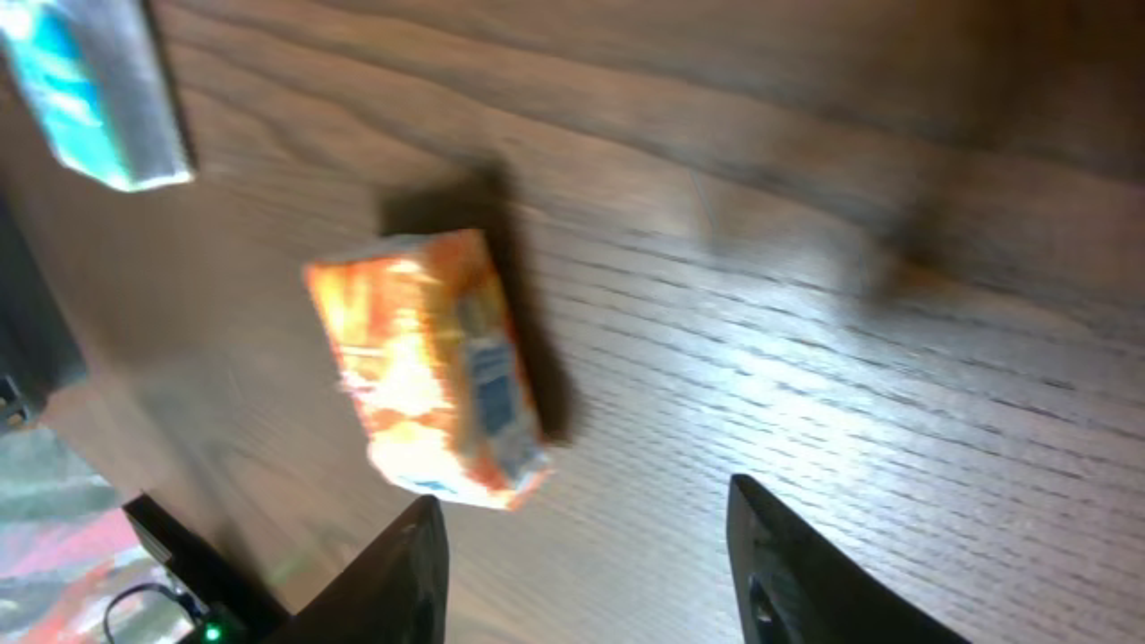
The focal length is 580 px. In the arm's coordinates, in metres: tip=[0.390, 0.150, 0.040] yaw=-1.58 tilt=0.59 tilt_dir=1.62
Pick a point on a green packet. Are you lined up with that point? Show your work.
Green packet: at (77, 43)
Where the gripper would land: (693, 388)
Error right in the picture ~ -0.203 m
Error up in the picture ~ 0.069 m
Picture right, in the arm's axes = (cos(yaw), sin(yaw)) = (cos(-1.58), sin(-1.58)) = (-0.009, -1.000)
Picture up, in the arm's axes = (-sin(yaw), cos(yaw)) = (1.000, -0.009)
Move = error right * picture right + error up * picture up = -0.203 * (-0.009, -1.000) + 0.069 * (1.000, -0.009) = (0.071, 0.202) m
New position = tip + move = (0.390, 0.150) + (0.071, 0.202) = (0.461, 0.352) m
Length of the move = sqrt(0.071**2 + 0.202**2) = 0.214 m
Lined up (within 0.02 m)? 0.214 >= 0.02, so no
